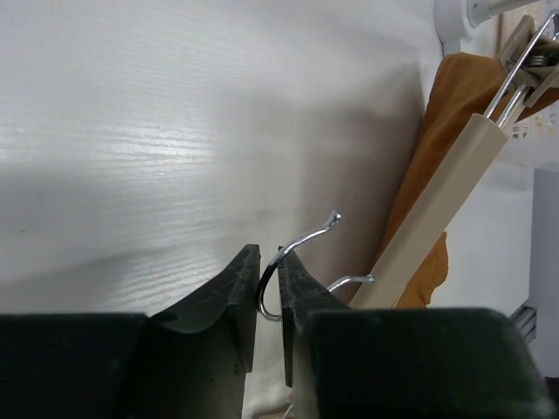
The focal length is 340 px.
At what distance from the camera does the bar located at <440, 205> appear? Tell me briefly.
Somewhere near 17.0 centimeters.

What is the distance between the camera and the underwear located at <450, 88>? Tell me briefly.
Around 28.1 centimeters.

Which of the point at <24, 222> or the point at <446, 49> is the shorter distance from the camera? Answer in a sentence.
It's the point at <24, 222>.

Camera-to-point at <312, 125> range? Answer in a sentence.
I'd estimate 24.5 centimeters.

Identify whichever of the point at <131, 202> and the point at <481, 205> lies farther from the camera. Answer in a sentence.
The more distant is the point at <481, 205>.

I wonder if the point at <153, 124> is further away from the camera than the point at <231, 294>. Write 1 for yes and 0 for no.
1

Estimate, in the real 3D scene, the distance from the bar located at <440, 205> to the underwear located at <450, 88>. Tell me briefly.
Somewhere around 16.1 centimeters.

